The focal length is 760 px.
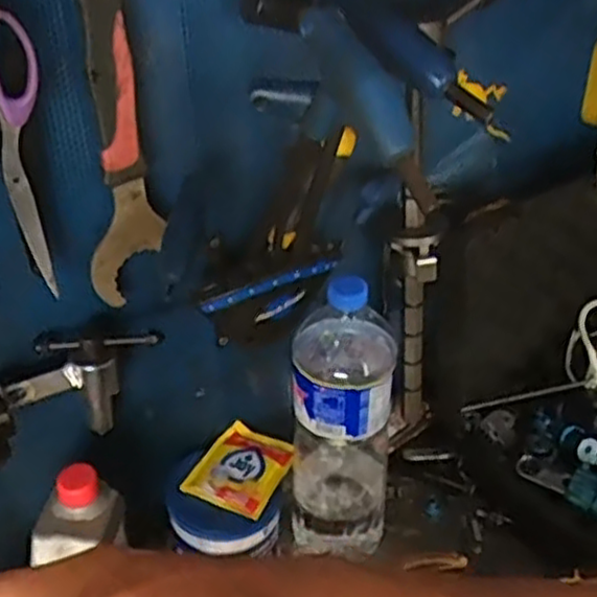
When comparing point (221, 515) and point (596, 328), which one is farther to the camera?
point (596, 328)

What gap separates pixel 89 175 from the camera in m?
0.54

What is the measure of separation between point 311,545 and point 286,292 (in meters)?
0.25

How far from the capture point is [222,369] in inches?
27.90

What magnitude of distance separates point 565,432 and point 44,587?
638 mm

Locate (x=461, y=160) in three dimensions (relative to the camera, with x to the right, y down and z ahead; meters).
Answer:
(0.169, -0.143, 0.773)

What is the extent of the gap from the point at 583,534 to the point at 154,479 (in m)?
0.39

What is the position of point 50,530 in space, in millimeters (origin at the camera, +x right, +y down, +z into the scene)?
(-187, 175, 583)

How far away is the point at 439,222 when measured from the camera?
71.9 cm

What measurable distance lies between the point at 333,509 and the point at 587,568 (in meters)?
0.24

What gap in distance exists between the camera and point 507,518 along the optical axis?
75.5cm

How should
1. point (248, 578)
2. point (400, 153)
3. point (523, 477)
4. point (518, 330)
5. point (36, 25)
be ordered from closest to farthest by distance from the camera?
1. point (248, 578)
2. point (400, 153)
3. point (36, 25)
4. point (523, 477)
5. point (518, 330)

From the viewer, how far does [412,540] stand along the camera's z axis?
2.547ft

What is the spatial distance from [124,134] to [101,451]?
11.30 inches

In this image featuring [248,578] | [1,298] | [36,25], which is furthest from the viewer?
[1,298]

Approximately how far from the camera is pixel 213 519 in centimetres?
67.9

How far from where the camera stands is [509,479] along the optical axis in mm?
759

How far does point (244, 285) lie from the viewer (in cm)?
61.3

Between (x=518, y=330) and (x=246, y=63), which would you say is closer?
(x=246, y=63)

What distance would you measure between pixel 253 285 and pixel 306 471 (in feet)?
0.77

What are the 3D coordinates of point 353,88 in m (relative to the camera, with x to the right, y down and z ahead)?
(0.031, -0.119, 0.424)

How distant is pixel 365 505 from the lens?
2.455 feet

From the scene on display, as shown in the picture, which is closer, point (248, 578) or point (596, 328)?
point (248, 578)
